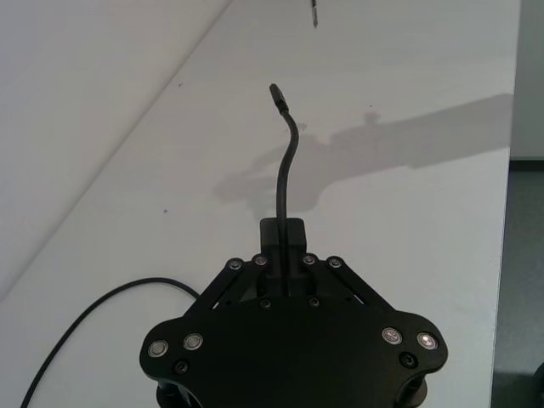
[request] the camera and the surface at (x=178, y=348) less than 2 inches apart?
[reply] no
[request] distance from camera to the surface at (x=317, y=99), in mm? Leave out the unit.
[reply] 482
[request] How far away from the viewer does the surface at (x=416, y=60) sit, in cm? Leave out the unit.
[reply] 50
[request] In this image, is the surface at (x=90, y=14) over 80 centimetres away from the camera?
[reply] no
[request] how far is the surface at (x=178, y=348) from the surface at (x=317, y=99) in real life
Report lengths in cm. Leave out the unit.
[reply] 44
